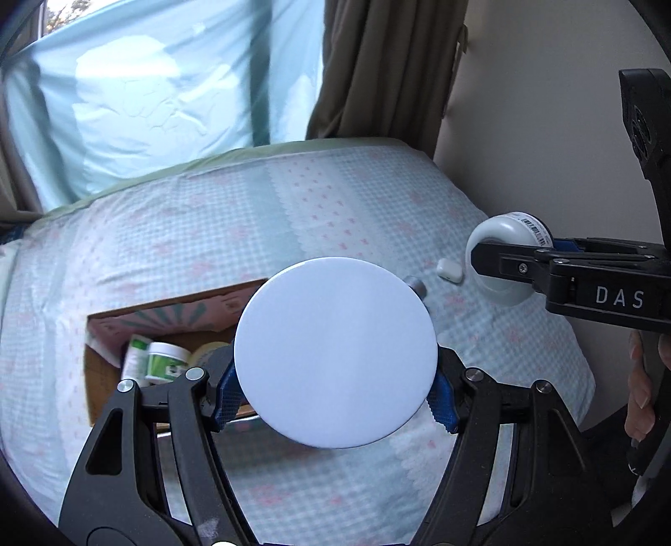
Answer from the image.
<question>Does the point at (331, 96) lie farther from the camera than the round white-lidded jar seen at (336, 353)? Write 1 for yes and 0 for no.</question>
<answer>1</answer>
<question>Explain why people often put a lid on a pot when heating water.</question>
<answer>A lid keeps heat in, so the water boils faster.</answer>
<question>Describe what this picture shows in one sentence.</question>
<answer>A gripper holds an object with a round white top above a bed with a light blue checked cover, where an open cardboard box holds a few containers, while a second gripper on the right holds a white container.</answer>
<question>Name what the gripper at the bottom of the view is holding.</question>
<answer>An object with a round white top</answer>
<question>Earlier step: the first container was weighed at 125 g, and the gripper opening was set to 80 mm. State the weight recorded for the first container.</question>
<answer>The first container weighed 125 g.</answer>
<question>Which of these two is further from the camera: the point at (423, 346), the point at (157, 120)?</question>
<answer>the point at (157, 120)</answer>
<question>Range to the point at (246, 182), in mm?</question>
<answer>601 millimeters</answer>
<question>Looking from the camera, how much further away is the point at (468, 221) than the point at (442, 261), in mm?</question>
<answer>108 millimeters</answer>
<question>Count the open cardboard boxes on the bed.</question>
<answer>One</answer>
